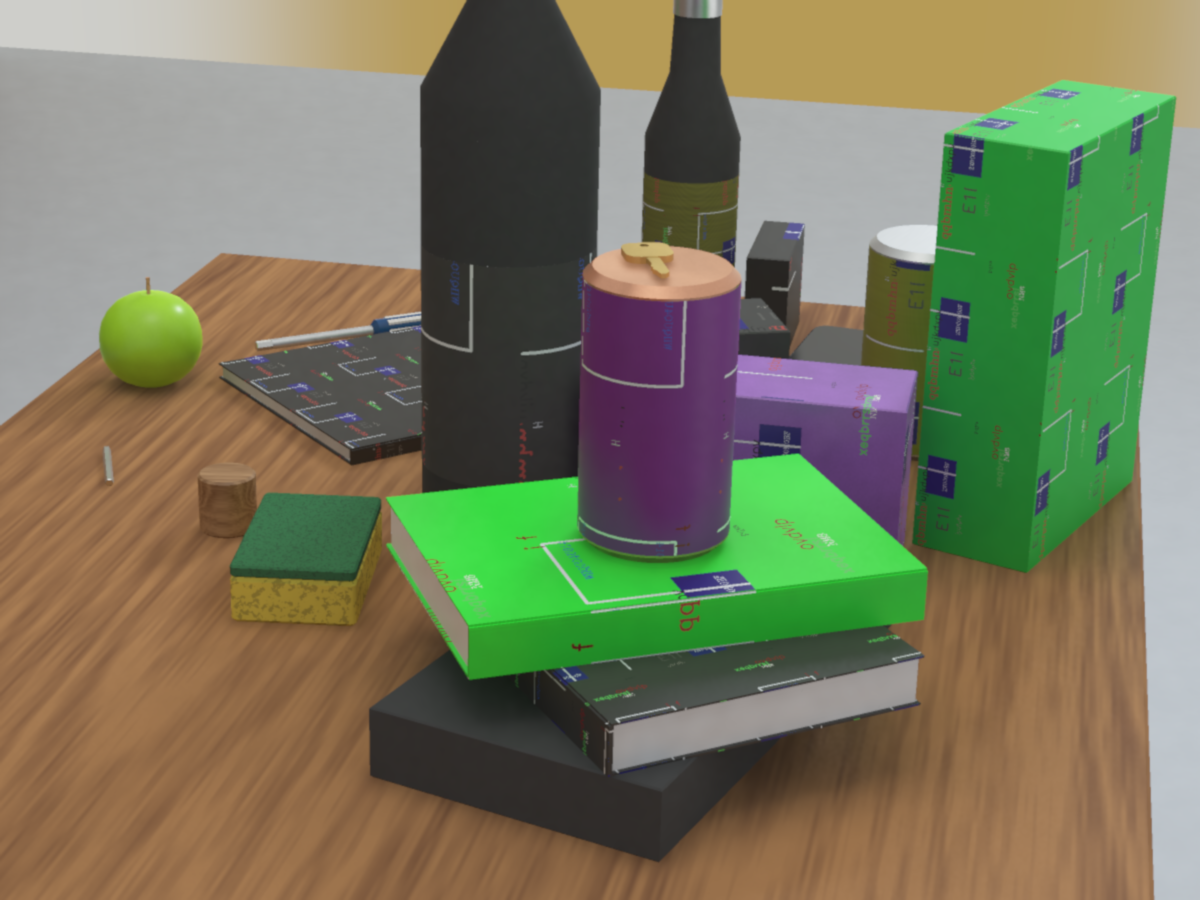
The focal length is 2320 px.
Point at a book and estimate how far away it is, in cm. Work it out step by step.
Pixel: (605, 607)
Opposite edges: (413, 589), (894, 539)
Apparent size = sqrt((894 - 413)^2 + (589 - 539)^2) = 484 px
Actual size: about 21.0 cm
Distance = focal length * actual size / apparent size = 2320 * 21.0 / 484 = 100.7 cm
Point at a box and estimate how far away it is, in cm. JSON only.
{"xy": [777, 270], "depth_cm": 144.1}
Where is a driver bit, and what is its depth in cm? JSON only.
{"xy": [107, 466], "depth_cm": 126.6}
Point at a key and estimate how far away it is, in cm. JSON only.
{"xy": [649, 256], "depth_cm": 96.1}
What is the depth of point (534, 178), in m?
1.098
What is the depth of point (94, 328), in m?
4.042
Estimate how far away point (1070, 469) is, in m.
1.194
